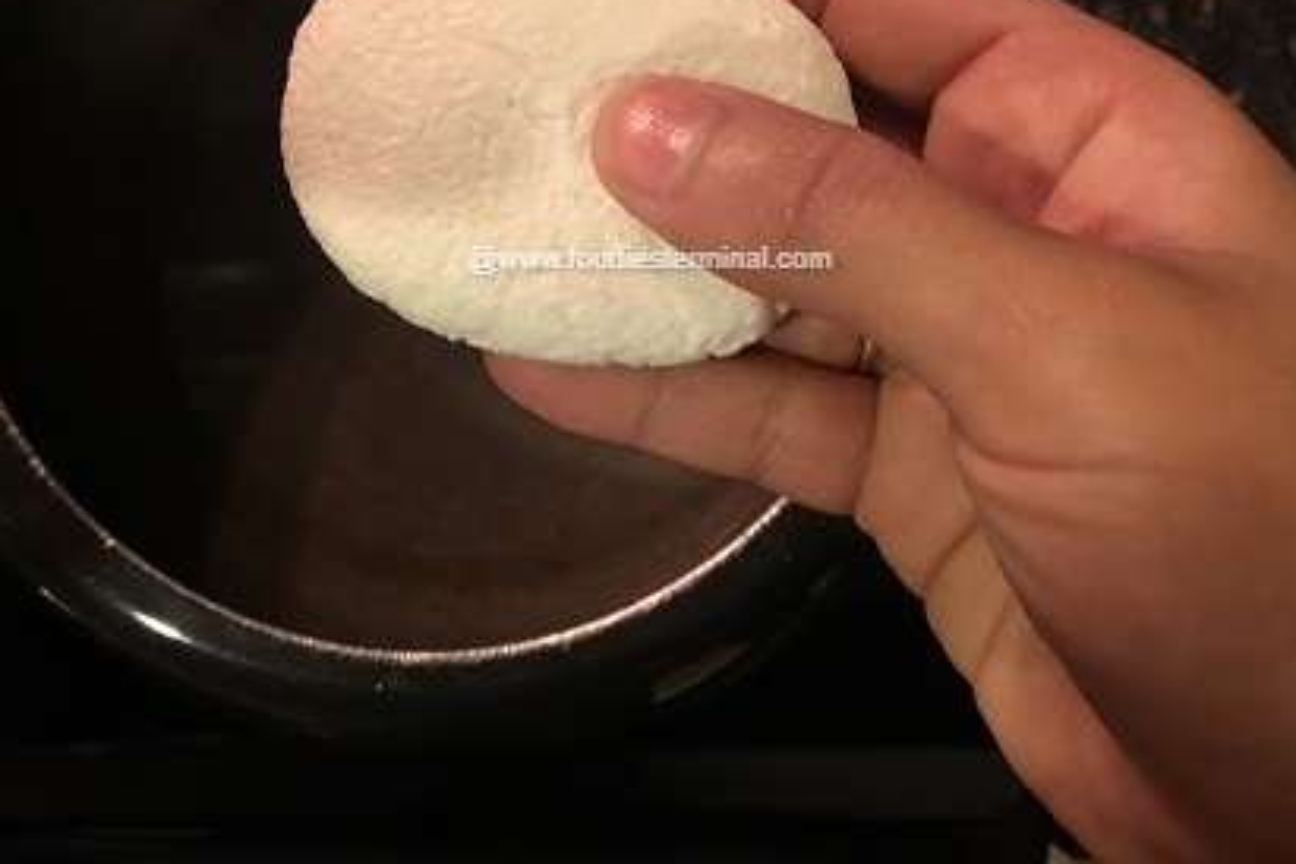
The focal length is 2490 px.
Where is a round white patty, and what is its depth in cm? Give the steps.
Position in the image: (509, 127)
Opposite edges: (282, 121), (849, 121)
Apparent size = 849 - 282 = 567 px
Actual size ~ 7.5 cm
Depth = focal length * actual size / apparent size = 2490 * 7.5 / 567 = 32.9 cm
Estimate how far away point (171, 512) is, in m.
0.355
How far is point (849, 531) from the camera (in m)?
0.346
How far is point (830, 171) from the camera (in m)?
0.286
